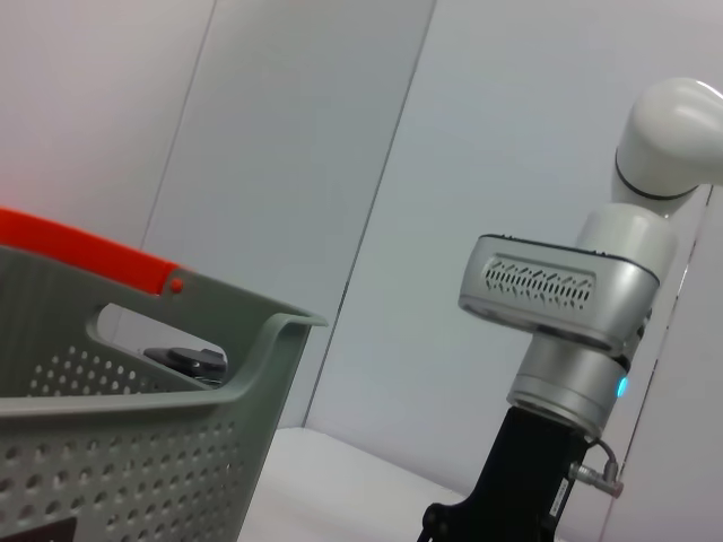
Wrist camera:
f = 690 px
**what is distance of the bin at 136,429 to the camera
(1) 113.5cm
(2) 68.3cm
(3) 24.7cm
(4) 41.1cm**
3

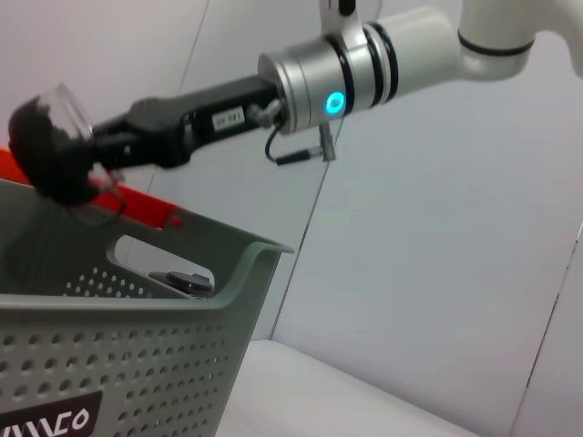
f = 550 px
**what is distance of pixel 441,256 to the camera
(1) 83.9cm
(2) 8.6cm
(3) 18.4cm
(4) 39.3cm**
1

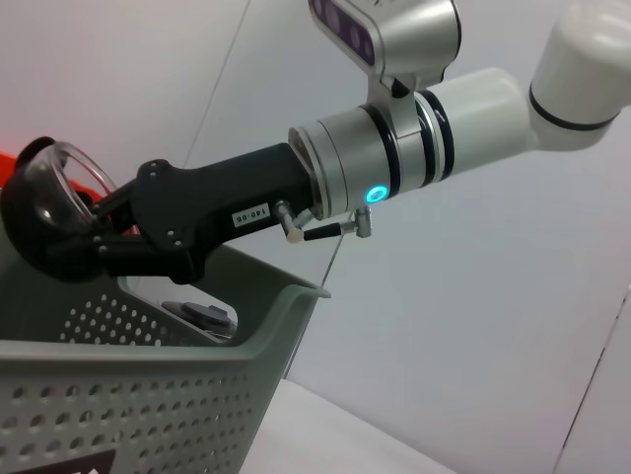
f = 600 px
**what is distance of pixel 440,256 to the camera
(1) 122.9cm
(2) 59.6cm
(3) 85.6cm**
3

